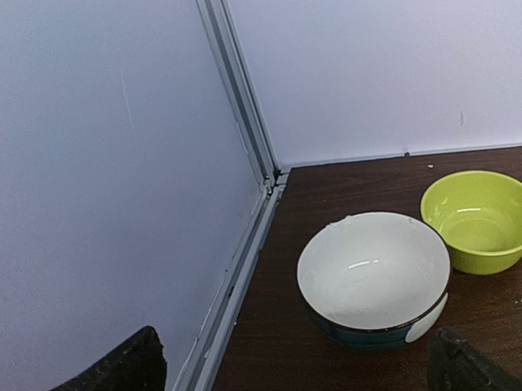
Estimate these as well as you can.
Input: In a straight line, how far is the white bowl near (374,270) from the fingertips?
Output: Approximately 0.184 m
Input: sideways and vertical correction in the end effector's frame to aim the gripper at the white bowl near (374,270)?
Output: 0.068 m right; 0.089 m down
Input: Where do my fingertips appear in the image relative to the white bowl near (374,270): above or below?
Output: Below
